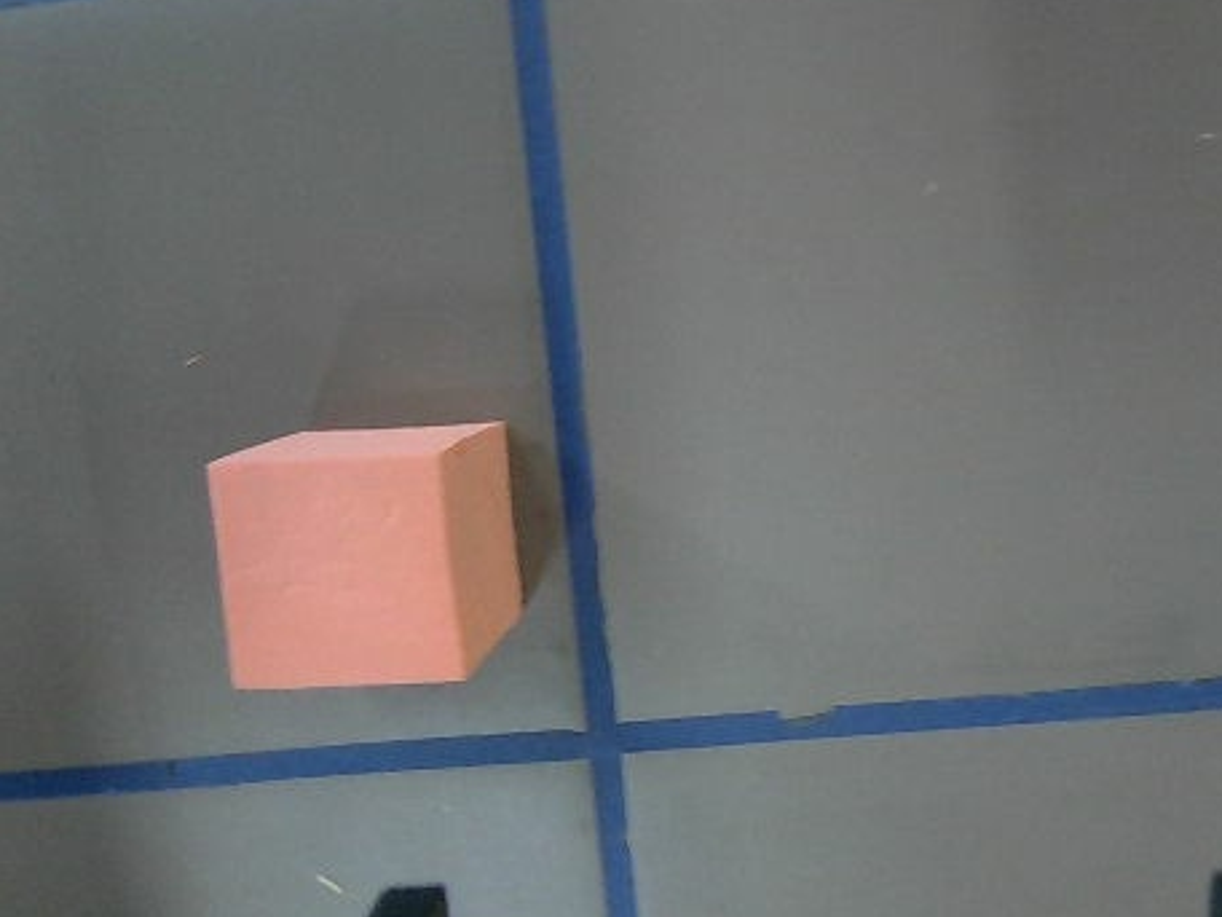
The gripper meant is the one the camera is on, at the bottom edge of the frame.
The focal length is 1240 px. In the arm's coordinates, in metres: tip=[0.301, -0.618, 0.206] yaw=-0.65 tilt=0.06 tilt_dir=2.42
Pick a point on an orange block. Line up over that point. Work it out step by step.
Orange block: at (368, 572)
Going straight down, the gripper lands at: (818, 582)
Gap right in the image: about -0.112 m
Gap up in the image: about 0.017 m
Image right, in the arm's axes = (cos(yaw), sin(yaw)) = (cos(-0.65), sin(-0.65)) = (0.796, -0.605)
Image up, in the arm's axes = (-sin(yaw), cos(yaw)) = (0.605, 0.796)
Move = gap right * image right + gap up * image up = -0.112 * (0.796, -0.605) + 0.017 * (0.605, 0.796) = (-0.079, 0.081) m
New position = tip + move = (0.301, -0.618) + (-0.079, 0.081) = (0.222, -0.537) m
Length of the move = sqrt((-0.079)^2 + 0.081^2) = 0.113 m
Lined up before moving (within 0.02 m)? 0.113 >= 0.02, so no
